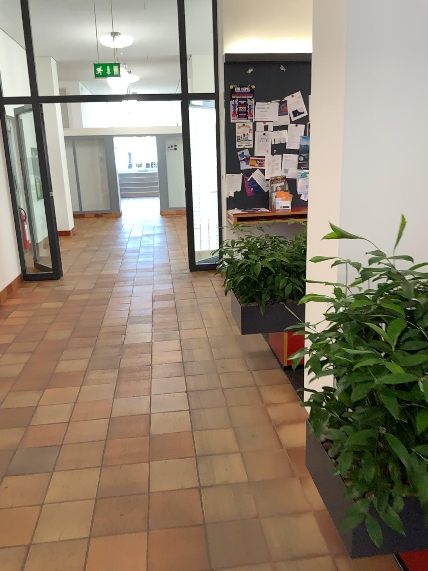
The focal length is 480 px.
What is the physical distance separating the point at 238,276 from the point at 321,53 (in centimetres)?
161

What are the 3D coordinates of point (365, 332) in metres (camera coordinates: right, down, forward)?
(0.51, 0.18, 1.60)

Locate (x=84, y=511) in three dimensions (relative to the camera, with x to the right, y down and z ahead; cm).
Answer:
(-60, 108, 223)

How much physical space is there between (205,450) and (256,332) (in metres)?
1.09

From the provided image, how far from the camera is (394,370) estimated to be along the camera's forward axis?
53.3 inches

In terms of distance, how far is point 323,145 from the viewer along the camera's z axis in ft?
7.91

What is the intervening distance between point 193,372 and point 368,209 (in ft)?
6.22

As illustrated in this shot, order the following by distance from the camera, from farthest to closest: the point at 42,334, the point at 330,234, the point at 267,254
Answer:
1. the point at 42,334
2. the point at 267,254
3. the point at 330,234

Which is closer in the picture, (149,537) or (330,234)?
(330,234)

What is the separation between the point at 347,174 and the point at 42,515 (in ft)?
7.01

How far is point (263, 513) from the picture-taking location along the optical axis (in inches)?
86.0

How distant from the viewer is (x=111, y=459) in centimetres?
259

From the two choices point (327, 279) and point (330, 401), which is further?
point (327, 279)

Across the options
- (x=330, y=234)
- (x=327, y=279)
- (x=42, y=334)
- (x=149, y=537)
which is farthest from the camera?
(x=42, y=334)

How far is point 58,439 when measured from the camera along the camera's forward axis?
2.80 meters

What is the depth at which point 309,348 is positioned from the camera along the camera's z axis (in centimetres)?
182

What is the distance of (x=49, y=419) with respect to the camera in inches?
119

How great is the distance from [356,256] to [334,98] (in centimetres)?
82

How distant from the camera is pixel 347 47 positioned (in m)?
2.16

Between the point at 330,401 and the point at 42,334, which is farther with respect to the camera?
the point at 42,334

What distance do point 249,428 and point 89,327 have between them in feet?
7.46

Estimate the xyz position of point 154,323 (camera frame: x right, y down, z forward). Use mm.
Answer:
(-580, 432, 4668)

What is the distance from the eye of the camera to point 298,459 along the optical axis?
2578 millimetres
